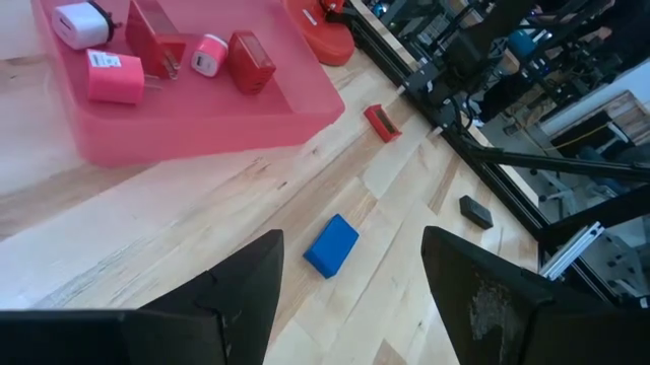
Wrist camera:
In three-dimensional space, how far apart are the table at pixel 350,264 and the surface at 320,18? [m] Just the number. Answer: 0.421
depth of the surface at 324,276
[m] Just the number. Answer: 0.325
Which is closer: the surface at 320,18, the table at pixel 350,264? Answer: table at pixel 350,264
Give me the depth of the surface at 560,120. [m] Just the number. Answer: 3.998
Which has more distance from the camera: the surface at 34,83 or the surface at 18,297? Answer: surface at 34,83
How much distance separates the camera from the surface at 150,276? [m] Just the number. Answer: 0.241
Is the surface at 331,232 more than 0.5 m from where the picture was taken? Answer: No
